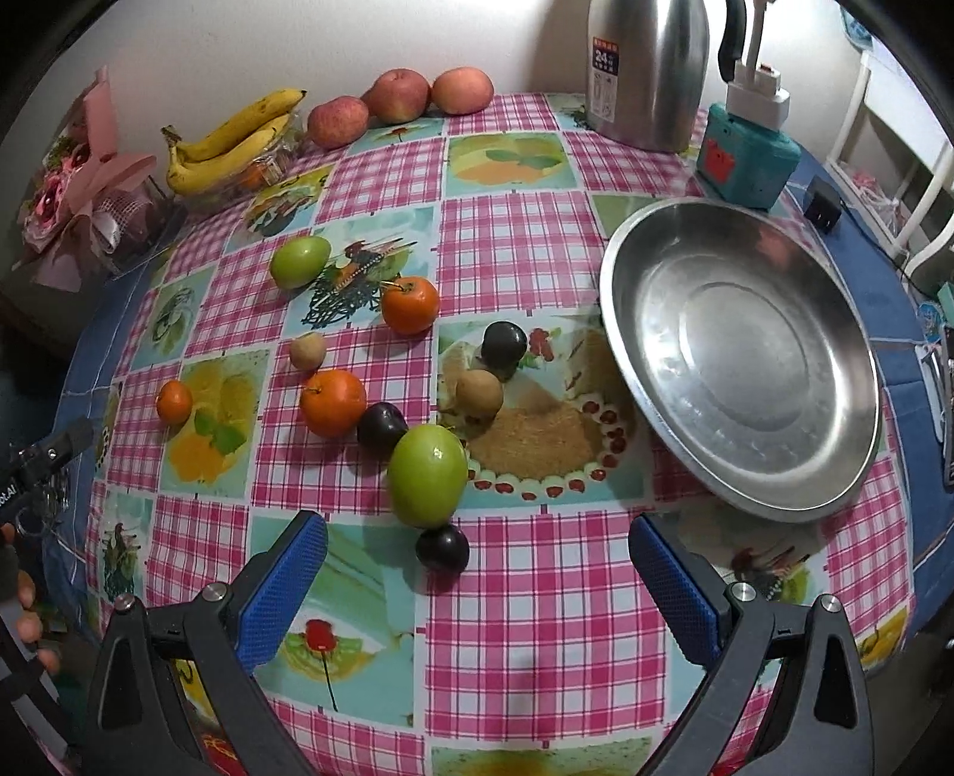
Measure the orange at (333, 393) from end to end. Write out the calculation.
True size ≈ 3.7 cm
Edge pixels: (333, 369), (333, 437)
Size in pixels = 437 − 369 = 68 px
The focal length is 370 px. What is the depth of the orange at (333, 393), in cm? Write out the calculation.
Distance = focal length × true size / size in pixels = 370 × 3.7 / 68 = 20.1 cm
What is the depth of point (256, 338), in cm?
25.2
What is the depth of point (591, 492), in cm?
18.3
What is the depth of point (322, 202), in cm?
30.0
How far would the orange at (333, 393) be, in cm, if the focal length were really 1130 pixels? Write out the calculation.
Distance = focal length × true size / size in pixels = 1130 × 3.7 / 68 = 61.5 cm
